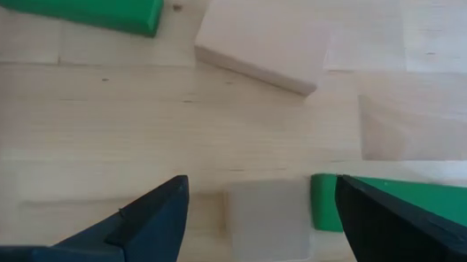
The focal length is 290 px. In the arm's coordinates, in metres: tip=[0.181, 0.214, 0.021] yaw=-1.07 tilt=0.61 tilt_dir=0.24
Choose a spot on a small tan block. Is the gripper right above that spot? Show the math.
Small tan block: pixel (267, 219)
Where the gripper would land: (241, 194)
Error right in the picture: about 0.013 m
Error up in the picture: about -0.013 m
Picture right, in the arm's axes = (cos(yaw), sin(yaw)) = (cos(-1.07), sin(-1.07)) = (0.480, -0.877)
Picture up, in the arm's axes = (-sin(yaw), cos(yaw)) = (0.877, 0.480)
Move = error right * picture right + error up * picture up = 0.013 * (0.480, -0.877) + (-0.013) * (0.877, 0.480) = (-0.005, -0.018) m
Goal = tip + move = (0.181, 0.214) + (-0.005, -0.018) = (0.176, 0.196) m
Length of the move = sqrt((-0.005)^2 + (-0.018)^2) = 0.019 m
Lined up (within 0.02 m)? 0.019 < 0.02, so yes
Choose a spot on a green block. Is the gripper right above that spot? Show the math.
Green block: pixel (444, 203)
Where the gripper would land: (241, 194)
Error right in the picture: about 0.100 m
Error up in the picture: about -0.005 m
Picture right, in the arm's axes = (cos(yaw), sin(yaw)) = (cos(-1.07), sin(-1.07)) = (0.480, -0.877)
Picture up, in the arm's axes = (-sin(yaw), cos(yaw)) = (0.877, 0.480)
Move = error right * picture right + error up * picture up = 0.100 * (0.480, -0.877) + (-0.005) * (0.877, 0.480) = (0.044, -0.090) m
Goal = tip + move = (0.181, 0.214) + (0.044, -0.090) = (0.225, 0.124) m
Length of the move = sqrt(0.044^2 + (-0.090)^2) = 0.100 m
Lined up (within 0.02 m)? 0.100 >= 0.02, so no
